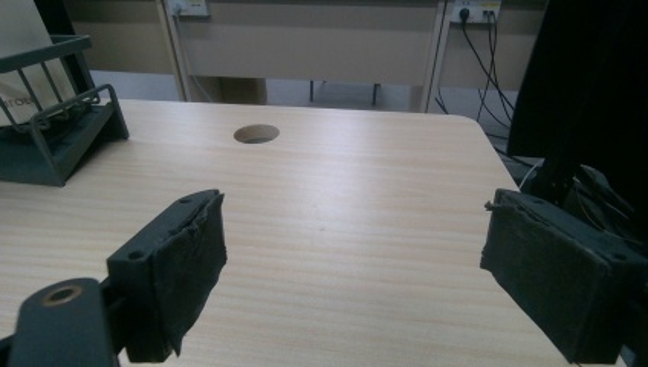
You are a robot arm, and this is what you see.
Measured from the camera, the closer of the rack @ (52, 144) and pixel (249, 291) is pixel (249, 291).
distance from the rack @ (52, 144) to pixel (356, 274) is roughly 29.0 centimeters
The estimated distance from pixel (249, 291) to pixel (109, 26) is 183.7 centimeters.
